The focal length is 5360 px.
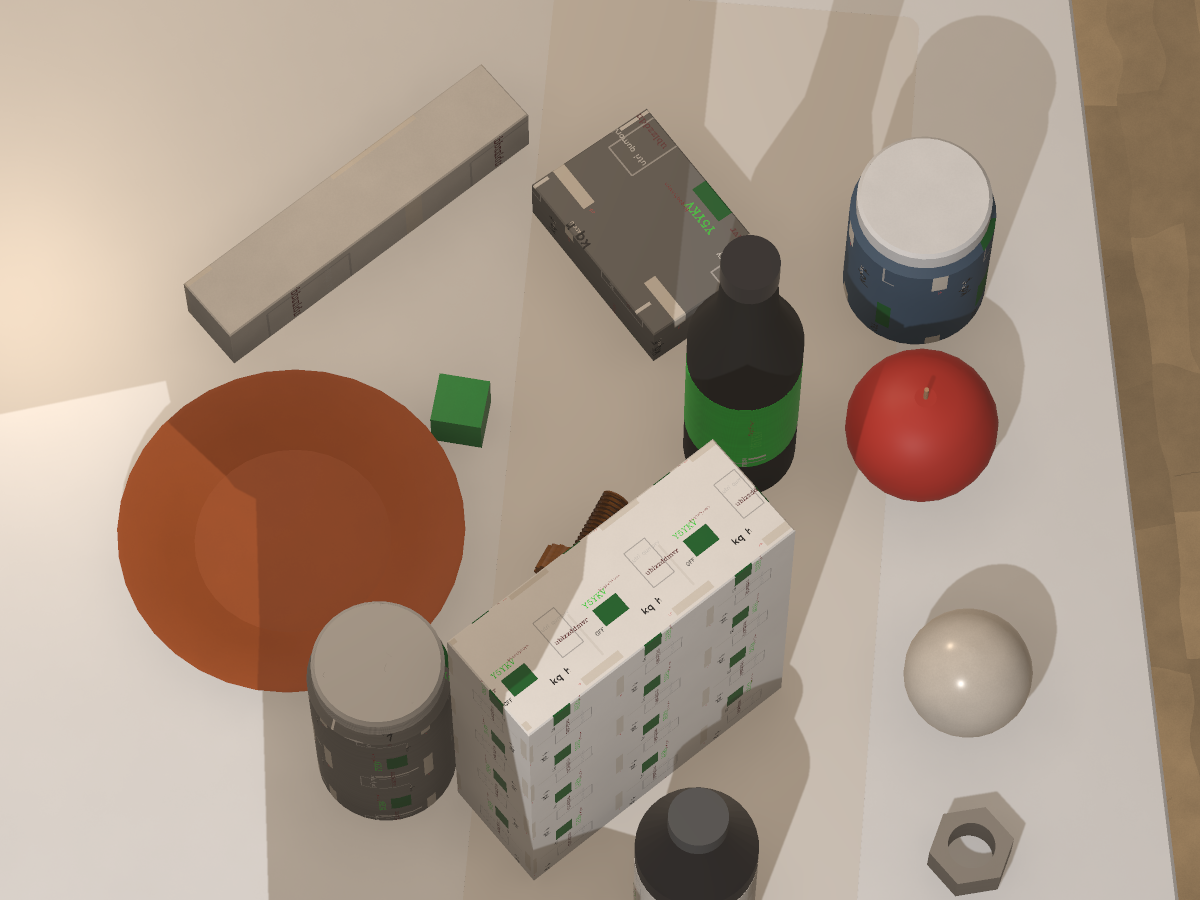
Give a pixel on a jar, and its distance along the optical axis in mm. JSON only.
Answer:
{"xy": [919, 240], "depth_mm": 2786}

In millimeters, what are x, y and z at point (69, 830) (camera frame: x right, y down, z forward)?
(-275, 197, 2777)

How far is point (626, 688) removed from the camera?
261.3cm

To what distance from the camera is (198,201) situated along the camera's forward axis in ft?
9.57

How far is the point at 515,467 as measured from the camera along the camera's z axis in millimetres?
2856

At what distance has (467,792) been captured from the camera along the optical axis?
2765 millimetres

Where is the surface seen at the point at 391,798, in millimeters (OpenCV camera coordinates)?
(-107, 178, 2741)

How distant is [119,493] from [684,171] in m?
0.35

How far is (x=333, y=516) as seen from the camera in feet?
9.32

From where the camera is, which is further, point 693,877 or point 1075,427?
point 1075,427

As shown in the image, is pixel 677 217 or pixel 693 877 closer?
pixel 693 877

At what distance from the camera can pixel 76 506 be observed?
2.85 metres

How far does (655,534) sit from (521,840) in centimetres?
21.2

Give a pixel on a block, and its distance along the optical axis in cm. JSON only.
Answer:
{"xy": [460, 410], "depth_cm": 283.9}

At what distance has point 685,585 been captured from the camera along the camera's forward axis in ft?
8.50

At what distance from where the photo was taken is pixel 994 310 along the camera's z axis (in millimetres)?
2892

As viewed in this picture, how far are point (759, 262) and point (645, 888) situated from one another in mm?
317

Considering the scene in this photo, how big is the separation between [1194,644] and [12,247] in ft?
3.13
